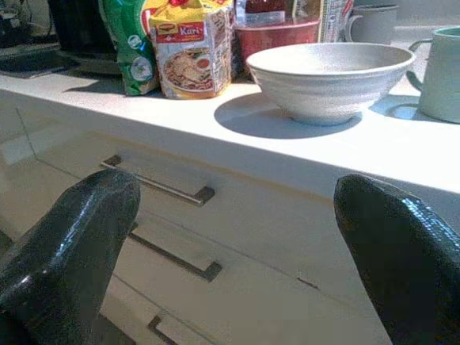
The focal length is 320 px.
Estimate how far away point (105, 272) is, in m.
0.08
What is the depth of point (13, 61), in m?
0.91
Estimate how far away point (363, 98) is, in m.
0.30
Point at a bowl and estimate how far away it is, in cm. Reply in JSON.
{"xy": [329, 80], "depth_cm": 27.6}
